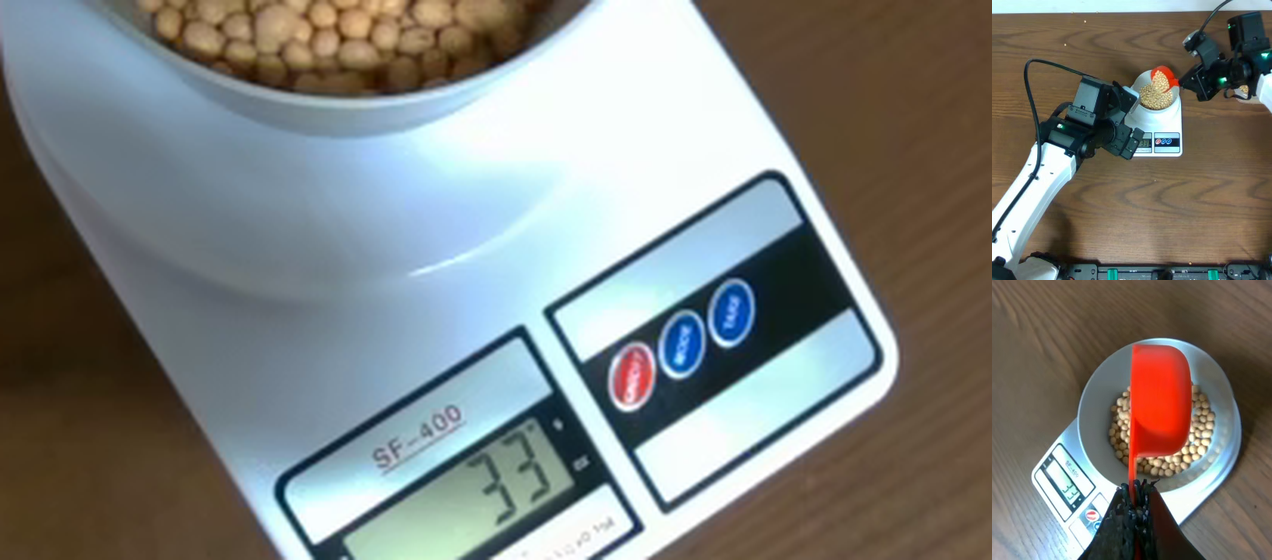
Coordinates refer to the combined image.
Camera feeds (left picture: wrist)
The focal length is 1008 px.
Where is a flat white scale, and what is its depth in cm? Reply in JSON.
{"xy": [192, 391], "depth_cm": 22.0}
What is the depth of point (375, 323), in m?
0.22
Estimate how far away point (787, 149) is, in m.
0.24
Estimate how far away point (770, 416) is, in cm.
23.7
